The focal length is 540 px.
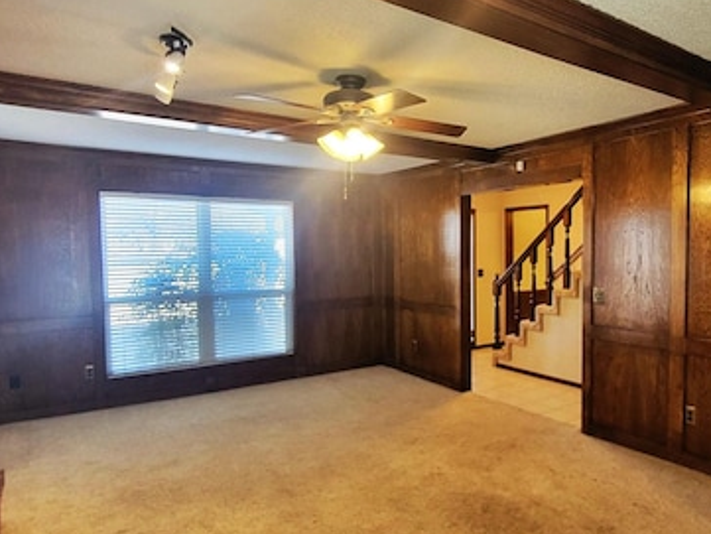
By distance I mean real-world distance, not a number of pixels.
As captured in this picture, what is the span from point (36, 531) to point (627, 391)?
139 inches

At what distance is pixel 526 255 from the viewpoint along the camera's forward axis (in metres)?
6.06

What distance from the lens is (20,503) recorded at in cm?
337

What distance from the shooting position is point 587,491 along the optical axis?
2913mm

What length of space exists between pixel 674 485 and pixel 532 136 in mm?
2667

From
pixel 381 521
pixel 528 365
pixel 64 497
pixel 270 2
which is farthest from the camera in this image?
pixel 528 365

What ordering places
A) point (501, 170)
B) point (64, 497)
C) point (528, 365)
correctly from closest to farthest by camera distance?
point (64, 497), point (501, 170), point (528, 365)

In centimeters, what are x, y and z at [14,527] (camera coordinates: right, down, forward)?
(-167, 131, 310)

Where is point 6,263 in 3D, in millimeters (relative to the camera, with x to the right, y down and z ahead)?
(-2752, -36, 4961)

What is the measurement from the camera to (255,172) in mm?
5710

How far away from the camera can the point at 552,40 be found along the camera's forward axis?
1.89m

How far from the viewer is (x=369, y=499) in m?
3.05

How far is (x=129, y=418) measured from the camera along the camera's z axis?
16.0ft

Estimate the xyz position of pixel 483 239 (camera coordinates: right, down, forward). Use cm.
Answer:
(182, -39, 732)

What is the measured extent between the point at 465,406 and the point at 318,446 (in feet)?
4.68

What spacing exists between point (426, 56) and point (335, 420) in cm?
302

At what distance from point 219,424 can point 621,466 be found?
305 cm

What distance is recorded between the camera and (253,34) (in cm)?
231

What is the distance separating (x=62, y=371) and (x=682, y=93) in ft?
17.1

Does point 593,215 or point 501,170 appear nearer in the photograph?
point 593,215

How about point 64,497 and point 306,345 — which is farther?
point 306,345

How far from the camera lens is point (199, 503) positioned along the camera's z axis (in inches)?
126

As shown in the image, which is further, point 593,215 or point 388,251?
point 388,251
